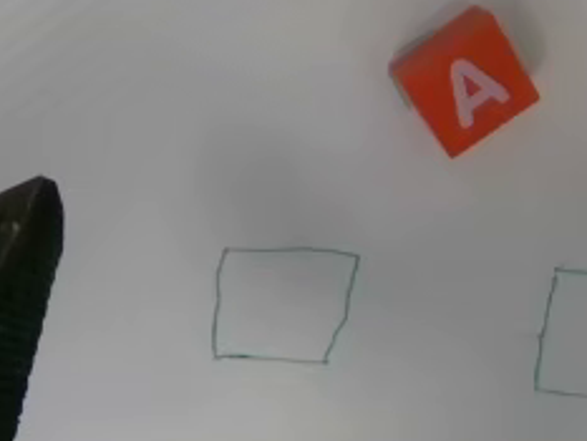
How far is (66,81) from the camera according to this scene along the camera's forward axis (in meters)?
0.225

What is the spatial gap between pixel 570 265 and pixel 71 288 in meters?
0.159

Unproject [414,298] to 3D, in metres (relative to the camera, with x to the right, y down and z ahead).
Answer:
(0.039, 0.025, 0.262)

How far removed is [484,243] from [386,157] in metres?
0.044

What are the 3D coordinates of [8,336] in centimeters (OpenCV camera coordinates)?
(-3.6, 1.5, 10.3)

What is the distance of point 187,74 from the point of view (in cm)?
22.7

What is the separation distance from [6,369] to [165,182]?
141mm

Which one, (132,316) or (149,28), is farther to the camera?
(132,316)

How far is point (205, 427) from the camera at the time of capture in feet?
0.895

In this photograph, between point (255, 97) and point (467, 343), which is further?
point (467, 343)

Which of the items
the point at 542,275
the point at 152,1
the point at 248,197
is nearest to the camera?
the point at 152,1

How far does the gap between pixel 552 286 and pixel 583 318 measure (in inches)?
0.70

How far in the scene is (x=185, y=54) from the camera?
0.225 m

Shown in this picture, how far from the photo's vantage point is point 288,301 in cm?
25.8

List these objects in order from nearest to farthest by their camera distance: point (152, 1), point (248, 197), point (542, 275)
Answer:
point (152, 1)
point (248, 197)
point (542, 275)

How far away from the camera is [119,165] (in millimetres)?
235

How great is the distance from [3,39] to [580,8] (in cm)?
16.0

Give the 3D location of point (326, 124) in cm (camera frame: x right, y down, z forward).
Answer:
(1.0, -2.8, 23.7)

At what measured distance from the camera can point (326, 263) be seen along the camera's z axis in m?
0.254

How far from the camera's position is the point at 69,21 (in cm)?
21.9

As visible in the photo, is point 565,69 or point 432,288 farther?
point 432,288

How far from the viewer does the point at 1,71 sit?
222mm

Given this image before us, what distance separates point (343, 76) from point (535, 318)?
106 millimetres
